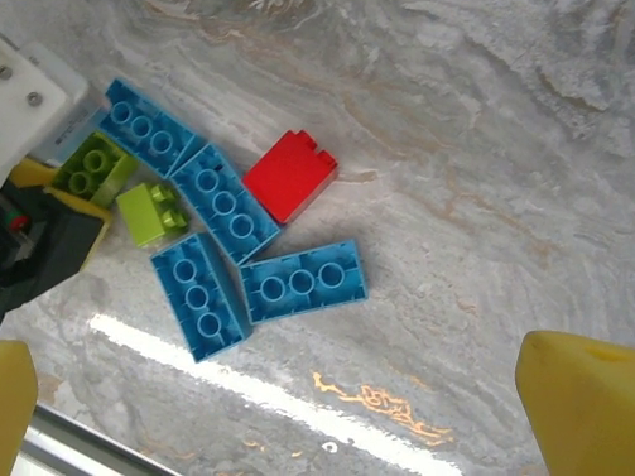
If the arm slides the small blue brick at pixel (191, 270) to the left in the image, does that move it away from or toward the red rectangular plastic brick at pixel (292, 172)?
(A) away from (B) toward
(A)
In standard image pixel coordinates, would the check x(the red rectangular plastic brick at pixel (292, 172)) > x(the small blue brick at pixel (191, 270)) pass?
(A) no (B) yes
(B)
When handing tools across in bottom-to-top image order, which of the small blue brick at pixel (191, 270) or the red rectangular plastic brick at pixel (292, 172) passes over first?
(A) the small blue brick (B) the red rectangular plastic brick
(A)
